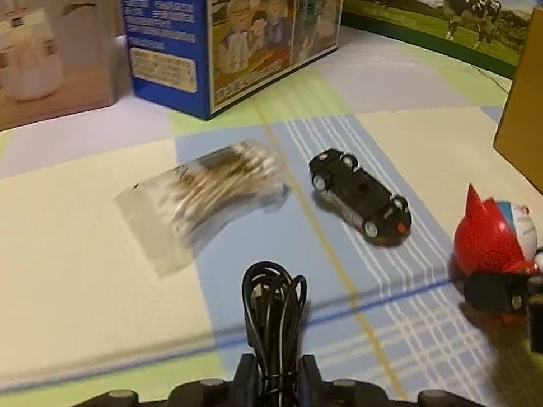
(1) Assuming x increases rightward, does the figurine have a larger x-coordinate than the image's centre pixel?
A) no
B) yes
Solution: B
(2) Which side of the figurine, left or right, should a spoon go if it must sit between the figurine and the black toy car in the picture?
A) right
B) left
Solution: B
(3) Was the camera aimed too far right to have the black toy car centred?
A) no
B) yes
Solution: A
